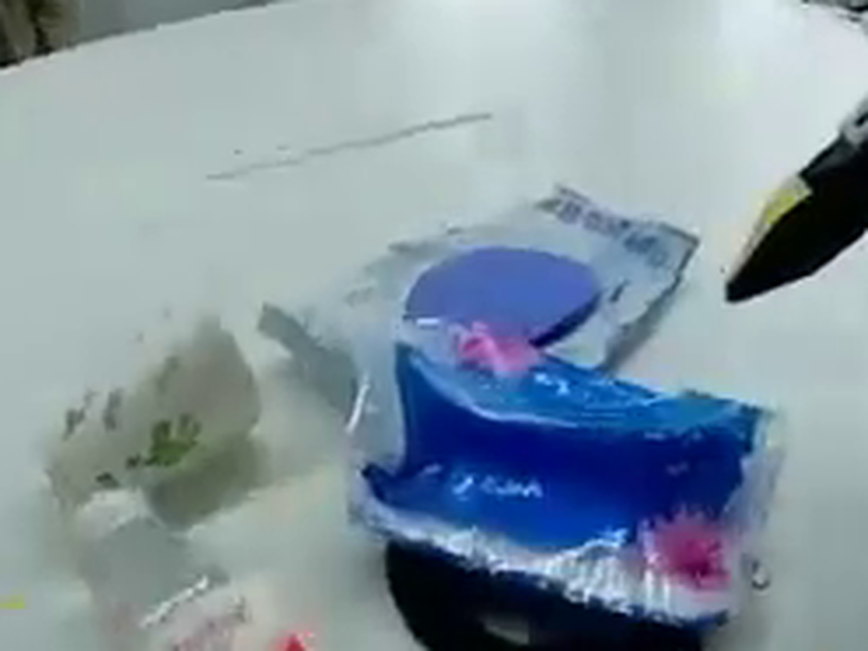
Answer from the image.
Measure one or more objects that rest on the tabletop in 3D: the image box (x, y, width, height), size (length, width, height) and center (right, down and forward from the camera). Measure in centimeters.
- clear blue plastic package: [350, 326, 430, 304]; [14.4, 9.9, 5.7]; [4.5, 4.8, 25.1] cm

